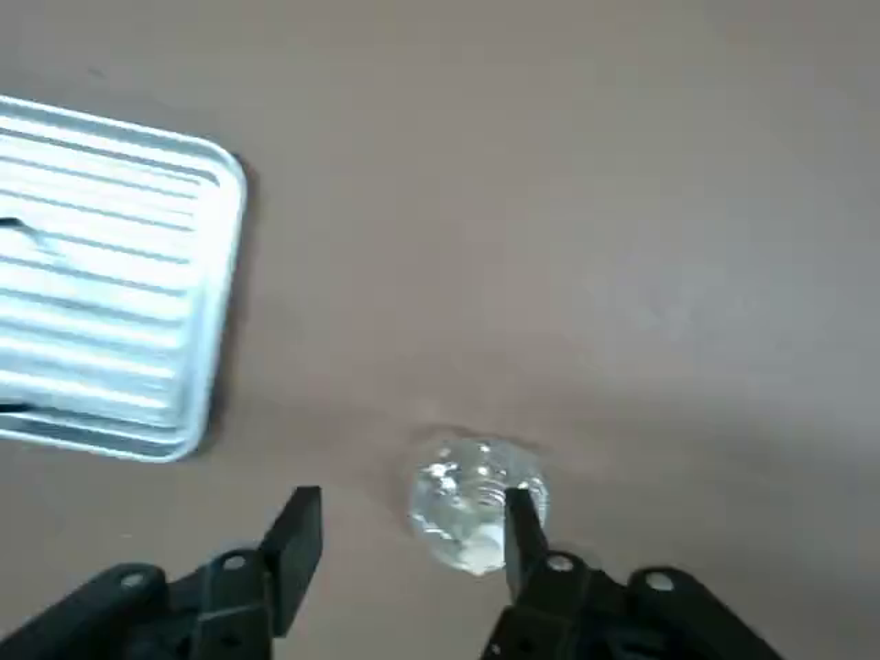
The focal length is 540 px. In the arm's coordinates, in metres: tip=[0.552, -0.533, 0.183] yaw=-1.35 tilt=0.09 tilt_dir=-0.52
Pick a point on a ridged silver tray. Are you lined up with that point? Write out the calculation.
Ridged silver tray: pixel (120, 213)
Where the gripper would land: (417, 398)
Error right in the picture ≈ -0.181 m
Error up in the picture ≈ 0.116 m
Picture right, in the arm's axes = (cos(yaw), sin(yaw)) = (cos(-1.35), sin(-1.35)) = (0.219, -0.976)
Picture up, in the arm's axes = (-sin(yaw), cos(yaw)) = (0.976, 0.219)
Move = error right · picture right + error up · picture up = -0.181 · (0.219, -0.976) + 0.116 · (0.976, 0.219) = (0.074, 0.202) m
New position = tip + move = (0.552, -0.533) + (0.074, 0.202) = (0.626, -0.331) m
Distance to move = √(0.074² + 0.202²) = 0.215 m
Lined up (within 0.02 m)? 0.215 ≥ 0.02, so no
